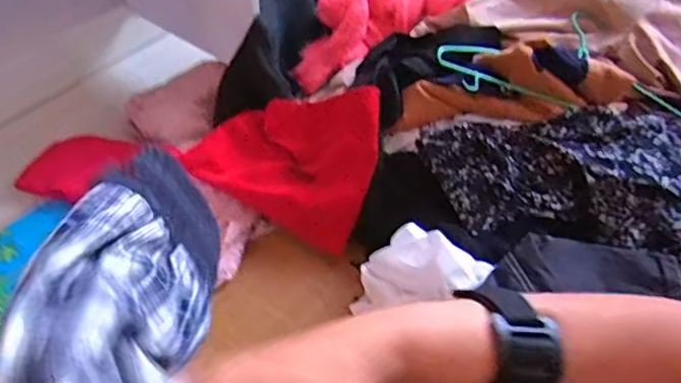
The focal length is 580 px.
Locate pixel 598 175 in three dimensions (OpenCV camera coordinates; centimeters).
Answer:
(33.7, -2.0, 78.1)

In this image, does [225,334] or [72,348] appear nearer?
[72,348]

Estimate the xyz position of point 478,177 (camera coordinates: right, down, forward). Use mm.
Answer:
(179, -17, 771)

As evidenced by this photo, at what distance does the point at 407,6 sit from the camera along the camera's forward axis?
1.056m

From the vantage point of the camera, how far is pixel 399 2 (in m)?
1.055

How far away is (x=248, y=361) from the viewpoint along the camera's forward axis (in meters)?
0.252

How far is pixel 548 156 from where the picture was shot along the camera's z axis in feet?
2.582

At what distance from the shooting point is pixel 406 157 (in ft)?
2.715

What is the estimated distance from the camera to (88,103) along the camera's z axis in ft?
4.093

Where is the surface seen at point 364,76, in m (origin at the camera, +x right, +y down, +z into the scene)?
(0.035, -0.177, 0.912)

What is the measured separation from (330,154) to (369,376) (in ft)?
1.886

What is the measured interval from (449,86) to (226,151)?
0.336m

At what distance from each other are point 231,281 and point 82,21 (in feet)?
2.434

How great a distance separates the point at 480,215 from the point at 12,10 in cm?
104.6

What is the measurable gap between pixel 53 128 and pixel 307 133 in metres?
0.688

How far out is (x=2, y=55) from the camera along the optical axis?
121.0 cm

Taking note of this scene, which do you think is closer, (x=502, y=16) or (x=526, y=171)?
(x=526, y=171)

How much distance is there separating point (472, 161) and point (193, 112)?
1.534ft

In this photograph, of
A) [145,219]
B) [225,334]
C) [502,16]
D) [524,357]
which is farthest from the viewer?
[502,16]

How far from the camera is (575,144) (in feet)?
2.627

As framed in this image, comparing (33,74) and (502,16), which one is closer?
(502,16)

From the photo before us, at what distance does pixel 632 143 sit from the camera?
811 millimetres

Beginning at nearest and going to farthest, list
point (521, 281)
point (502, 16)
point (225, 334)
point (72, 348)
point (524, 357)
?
point (72, 348), point (524, 357), point (521, 281), point (225, 334), point (502, 16)
